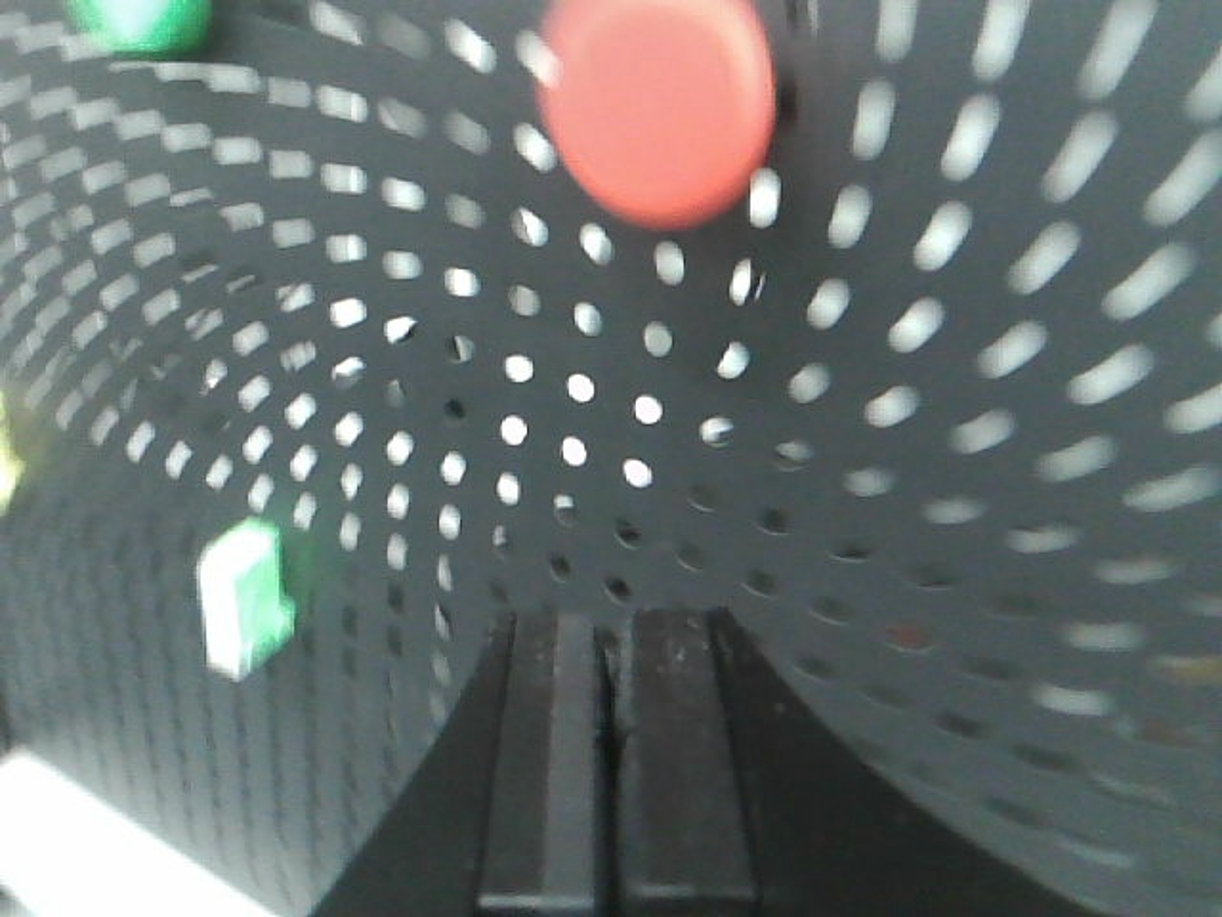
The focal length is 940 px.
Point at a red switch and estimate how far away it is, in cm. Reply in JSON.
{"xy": [659, 100], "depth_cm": 15.9}
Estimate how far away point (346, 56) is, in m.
0.217
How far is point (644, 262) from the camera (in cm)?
20.0
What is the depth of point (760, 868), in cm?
6.6
